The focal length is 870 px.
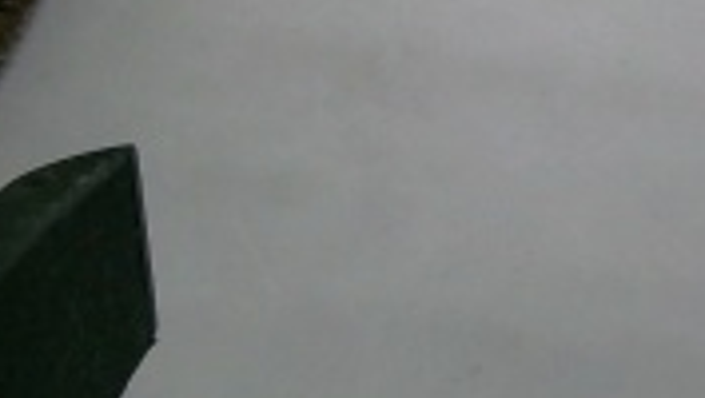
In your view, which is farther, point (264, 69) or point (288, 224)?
point (264, 69)

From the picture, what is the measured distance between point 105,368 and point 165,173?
11.2 centimetres

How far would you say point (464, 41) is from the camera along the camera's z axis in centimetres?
21.4

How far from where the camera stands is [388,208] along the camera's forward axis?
187 mm

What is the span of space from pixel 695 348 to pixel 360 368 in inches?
2.59

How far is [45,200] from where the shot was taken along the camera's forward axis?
0.078 meters

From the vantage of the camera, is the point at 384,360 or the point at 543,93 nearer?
the point at 384,360

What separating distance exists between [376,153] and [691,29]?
0.300 ft

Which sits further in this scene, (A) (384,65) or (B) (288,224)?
(A) (384,65)

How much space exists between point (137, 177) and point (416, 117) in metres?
0.120

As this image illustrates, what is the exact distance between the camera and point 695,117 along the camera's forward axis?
0.652ft

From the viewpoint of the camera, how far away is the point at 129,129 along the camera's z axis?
0.659 feet

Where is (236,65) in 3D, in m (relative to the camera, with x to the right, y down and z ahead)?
(-0.027, -0.032, 0.211)

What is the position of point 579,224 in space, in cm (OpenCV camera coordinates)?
(4.9, 0.6, 18.3)

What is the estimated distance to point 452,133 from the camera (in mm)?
198

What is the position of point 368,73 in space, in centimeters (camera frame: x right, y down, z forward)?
(0.4, -3.0, 20.9)

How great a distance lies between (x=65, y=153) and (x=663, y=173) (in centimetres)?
13.2

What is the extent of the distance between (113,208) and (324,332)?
0.305 feet

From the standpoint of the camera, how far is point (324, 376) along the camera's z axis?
16.7cm

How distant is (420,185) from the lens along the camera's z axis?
7.50 inches

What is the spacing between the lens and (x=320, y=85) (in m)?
0.207
